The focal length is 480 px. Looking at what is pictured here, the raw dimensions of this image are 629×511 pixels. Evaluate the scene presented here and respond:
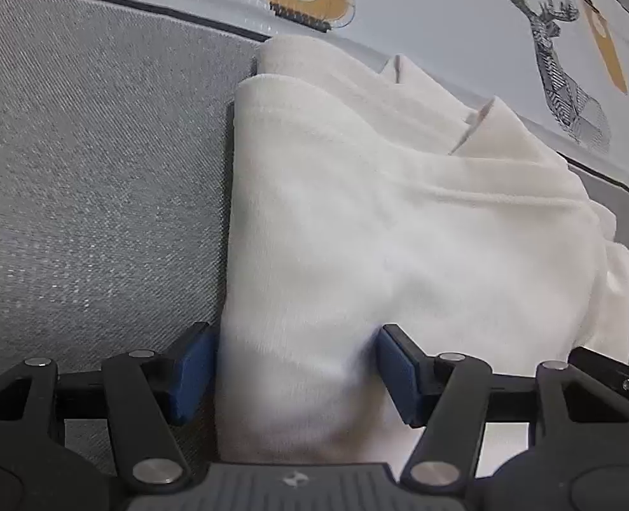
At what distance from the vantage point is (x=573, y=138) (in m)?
0.316

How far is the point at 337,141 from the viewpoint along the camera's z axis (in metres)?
0.162

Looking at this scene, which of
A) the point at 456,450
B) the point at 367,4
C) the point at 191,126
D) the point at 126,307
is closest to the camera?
the point at 456,450

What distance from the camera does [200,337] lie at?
4.89 inches

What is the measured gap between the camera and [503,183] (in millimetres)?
193

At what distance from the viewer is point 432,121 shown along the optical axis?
0.197 metres

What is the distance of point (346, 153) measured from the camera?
0.536ft

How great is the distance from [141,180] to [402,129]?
106 mm

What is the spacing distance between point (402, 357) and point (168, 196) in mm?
96

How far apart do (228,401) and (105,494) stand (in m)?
0.086

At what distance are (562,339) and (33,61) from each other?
24.7 cm

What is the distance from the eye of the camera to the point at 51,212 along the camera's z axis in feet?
0.456

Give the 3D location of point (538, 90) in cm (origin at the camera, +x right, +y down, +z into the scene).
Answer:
(16.4, -11.7, 30.2)

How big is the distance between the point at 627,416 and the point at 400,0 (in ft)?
0.815

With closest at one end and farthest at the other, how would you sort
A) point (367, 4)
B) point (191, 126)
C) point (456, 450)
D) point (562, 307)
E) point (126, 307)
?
1. point (456, 450)
2. point (126, 307)
3. point (191, 126)
4. point (562, 307)
5. point (367, 4)

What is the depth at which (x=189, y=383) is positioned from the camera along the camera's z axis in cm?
10.5

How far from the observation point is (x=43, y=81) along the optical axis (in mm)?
142

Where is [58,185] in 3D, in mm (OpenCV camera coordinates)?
(-86, -22, 141)

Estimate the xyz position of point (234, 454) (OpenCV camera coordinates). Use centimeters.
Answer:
(-2.5, 6.4, 14.0)

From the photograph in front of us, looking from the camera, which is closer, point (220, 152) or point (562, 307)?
point (220, 152)

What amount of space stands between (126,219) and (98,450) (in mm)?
78

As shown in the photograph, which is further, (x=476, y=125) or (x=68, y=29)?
(x=476, y=125)
